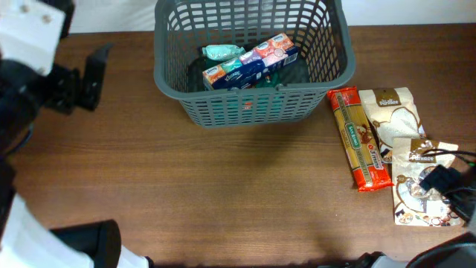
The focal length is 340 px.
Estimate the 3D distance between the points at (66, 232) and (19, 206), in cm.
18.8
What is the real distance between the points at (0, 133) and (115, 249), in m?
0.25
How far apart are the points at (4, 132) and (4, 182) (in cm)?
5.2
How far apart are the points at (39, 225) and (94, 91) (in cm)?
15.4
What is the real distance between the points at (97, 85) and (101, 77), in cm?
1.1
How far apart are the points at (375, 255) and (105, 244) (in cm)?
54.3
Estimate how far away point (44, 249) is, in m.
0.34
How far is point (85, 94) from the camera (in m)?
0.40
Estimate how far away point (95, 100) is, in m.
0.40
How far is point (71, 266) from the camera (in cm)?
39.0
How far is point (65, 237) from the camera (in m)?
0.46
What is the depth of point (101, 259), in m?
0.44
